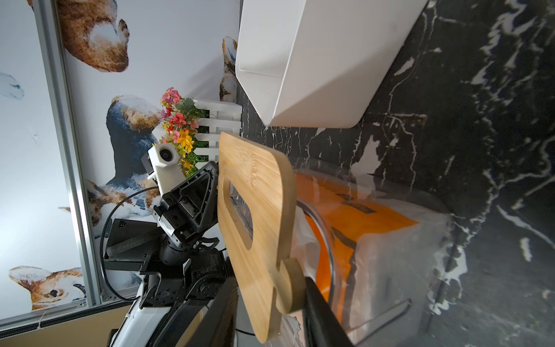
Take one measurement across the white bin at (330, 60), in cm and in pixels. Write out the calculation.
Physical span ≈ 16.5 cm
Edge pixels: (235, 64), (391, 64)
Span in pixels = 391 − 235 = 156 px
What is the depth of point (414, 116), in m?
0.145
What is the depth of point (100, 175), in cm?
54.1
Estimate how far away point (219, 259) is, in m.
0.414
